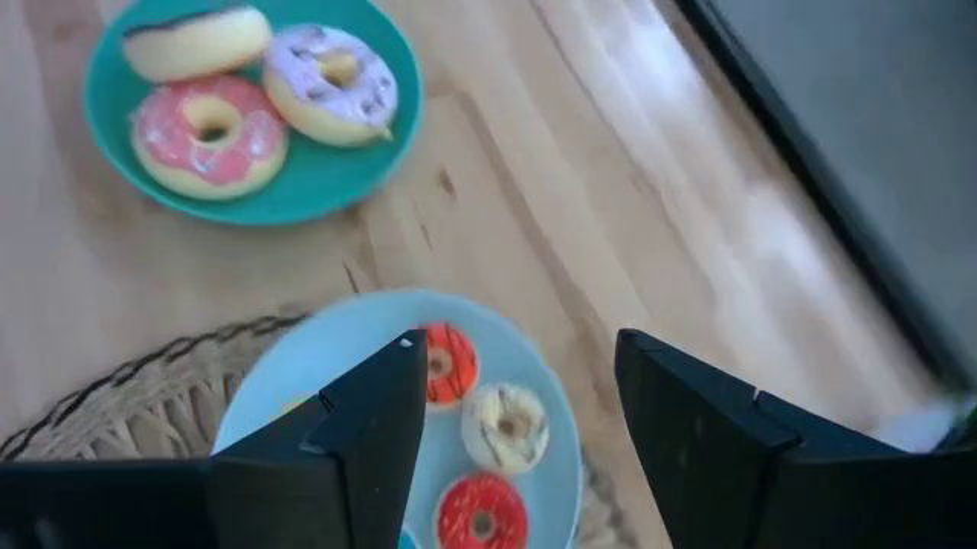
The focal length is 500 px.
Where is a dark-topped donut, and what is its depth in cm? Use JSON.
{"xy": [194, 37], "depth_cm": 27.8}
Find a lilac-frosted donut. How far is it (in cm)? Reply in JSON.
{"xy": [332, 80], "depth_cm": 31.0}
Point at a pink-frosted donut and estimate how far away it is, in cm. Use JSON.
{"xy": [209, 136], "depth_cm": 29.6}
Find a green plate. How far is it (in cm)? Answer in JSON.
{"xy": [306, 174], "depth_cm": 31.8}
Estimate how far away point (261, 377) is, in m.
0.251
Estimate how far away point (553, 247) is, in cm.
34.1
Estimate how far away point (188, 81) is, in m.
0.294
